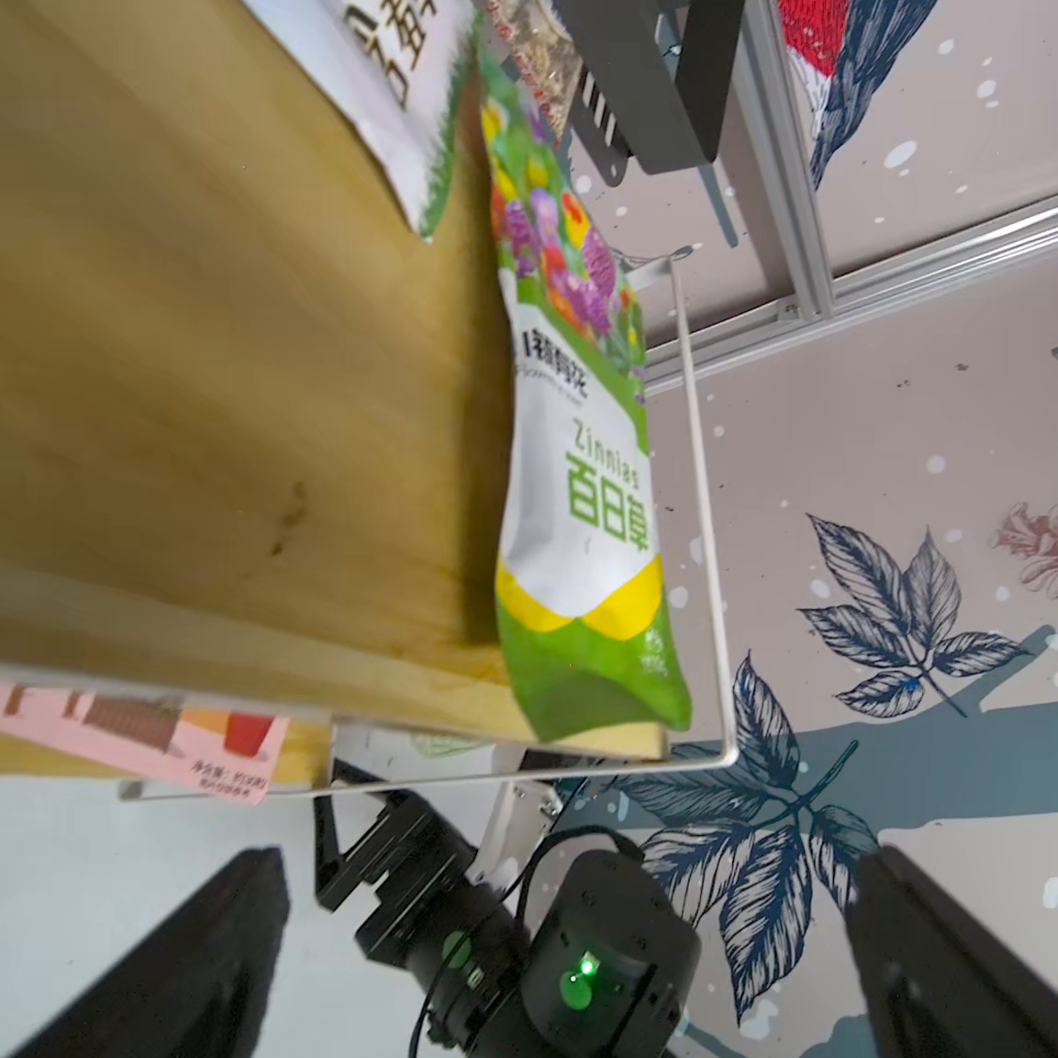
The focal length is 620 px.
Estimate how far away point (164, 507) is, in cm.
8.0
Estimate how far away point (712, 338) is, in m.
0.758
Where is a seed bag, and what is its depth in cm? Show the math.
Location: (590, 653)
Edge pixels: (521, 91), (602, 726)
Apparent size = √((602 - 521)² + (726 - 91)²) = 640 px
Real size ≈ 18.5 cm
Depth = focal length · real size / apparent size = 620 · 18.5 / 640 = 17.9 cm
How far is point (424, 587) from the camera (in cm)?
12.0
